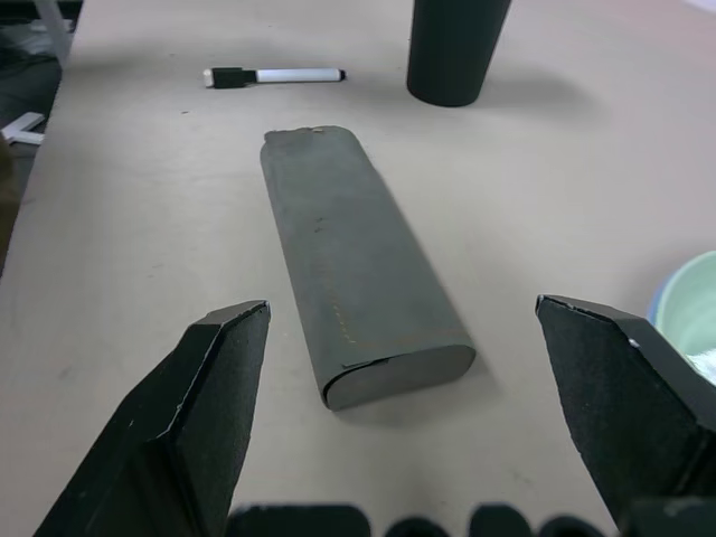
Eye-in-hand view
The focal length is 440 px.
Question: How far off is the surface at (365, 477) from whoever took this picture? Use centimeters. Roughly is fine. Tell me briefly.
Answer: The range from the camera to the surface at (365, 477) is 14 cm.

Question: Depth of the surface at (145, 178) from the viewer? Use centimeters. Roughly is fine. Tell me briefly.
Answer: In this image, the depth of the surface at (145, 178) is roughly 24 cm.

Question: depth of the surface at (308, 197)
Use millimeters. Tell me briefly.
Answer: Measured from the camera, the surface at (308, 197) is 213 mm away.

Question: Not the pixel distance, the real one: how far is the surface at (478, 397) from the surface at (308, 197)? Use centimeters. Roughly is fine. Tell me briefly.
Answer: The Euclidean distance from the surface at (478, 397) to the surface at (308, 197) measures 12 cm.

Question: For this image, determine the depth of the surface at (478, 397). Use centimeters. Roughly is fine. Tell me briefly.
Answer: The surface at (478, 397) is at a depth of 17 cm.

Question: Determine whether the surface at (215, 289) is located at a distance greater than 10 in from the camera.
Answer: No

